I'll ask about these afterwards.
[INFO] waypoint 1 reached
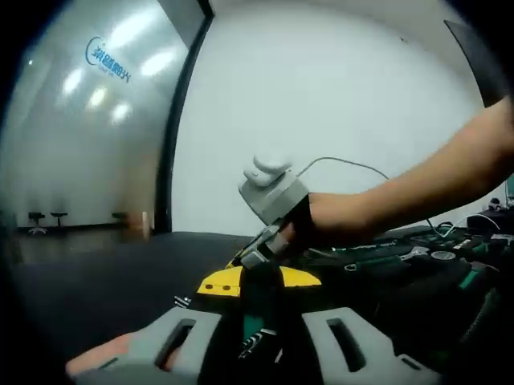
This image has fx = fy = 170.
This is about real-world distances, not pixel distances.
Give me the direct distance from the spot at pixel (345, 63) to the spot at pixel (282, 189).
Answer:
Roughly 37.4 inches.
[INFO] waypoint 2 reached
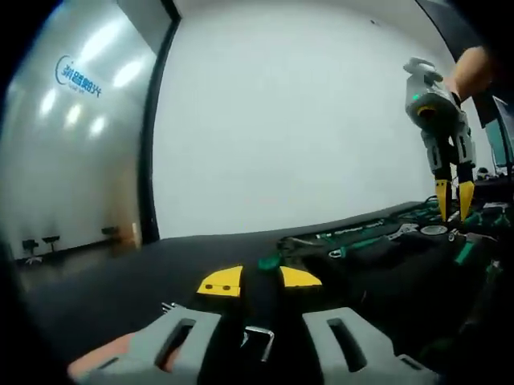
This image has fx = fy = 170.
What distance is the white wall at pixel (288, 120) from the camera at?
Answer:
24.9 inches, roughly.
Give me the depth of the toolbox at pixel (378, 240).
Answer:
Around 8.3 inches.
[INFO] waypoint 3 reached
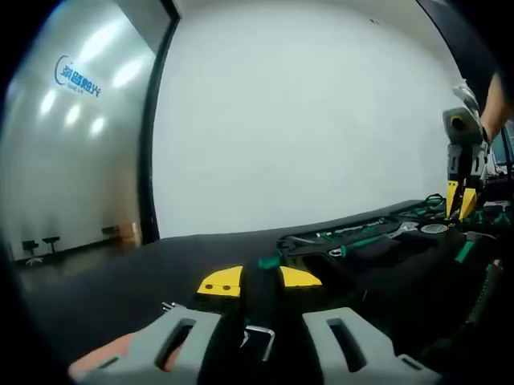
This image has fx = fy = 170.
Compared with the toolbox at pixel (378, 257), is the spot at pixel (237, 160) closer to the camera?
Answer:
no
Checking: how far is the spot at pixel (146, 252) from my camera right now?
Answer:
The depth is 14.6 inches.
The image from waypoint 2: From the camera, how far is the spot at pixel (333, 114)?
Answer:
24.9 inches.
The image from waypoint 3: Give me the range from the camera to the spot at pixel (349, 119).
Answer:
Roughly 24.8 inches.
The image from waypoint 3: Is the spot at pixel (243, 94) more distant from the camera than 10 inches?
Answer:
yes
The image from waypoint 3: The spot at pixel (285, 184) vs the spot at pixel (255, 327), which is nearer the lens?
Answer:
Looks like the spot at pixel (255, 327).
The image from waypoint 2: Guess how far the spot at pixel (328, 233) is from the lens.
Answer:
Around 12.9 inches.
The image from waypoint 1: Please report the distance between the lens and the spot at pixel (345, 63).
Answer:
Roughly 25.0 inches from the viewpoint.
